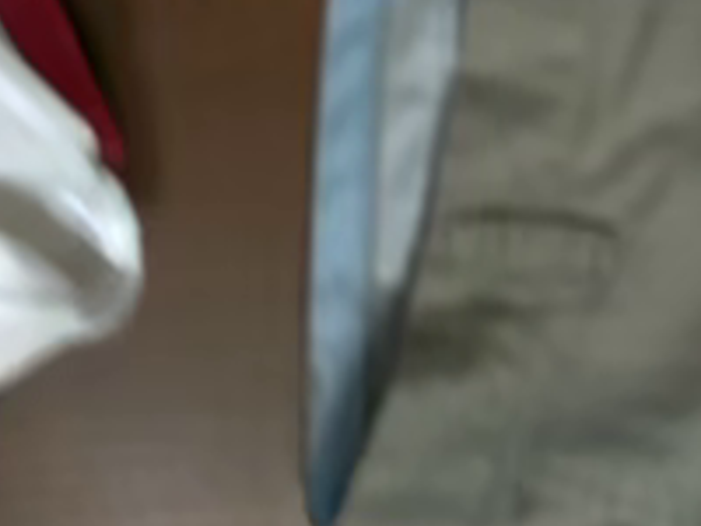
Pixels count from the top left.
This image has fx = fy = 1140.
Query: I'm wondering how far the surface at column 366, row 15 is from the surface at column 667, row 156.
Result: 10.0 centimeters.
Query: I'm wondering how far the surface at column 457, row 271 is from the surface at column 5, row 506.
Result: 15.1 centimeters.
Query: I'm wondering how far the surface at column 57, row 369 is from the surface at column 355, row 40.
Result: 13.0 centimeters.
Query: Give the depth of the surface at column 667, row 156 relative to the camera.
Result: 34.3 centimeters.
